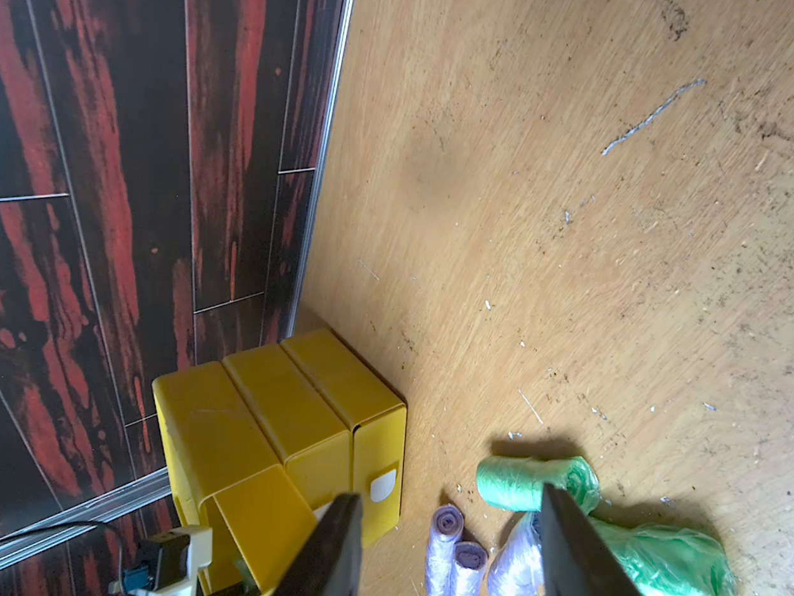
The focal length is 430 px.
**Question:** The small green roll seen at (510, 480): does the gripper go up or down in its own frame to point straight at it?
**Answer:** down

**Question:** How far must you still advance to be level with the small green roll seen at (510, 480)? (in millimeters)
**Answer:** 181

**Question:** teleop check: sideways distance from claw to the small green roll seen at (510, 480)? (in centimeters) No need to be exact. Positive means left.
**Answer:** -6

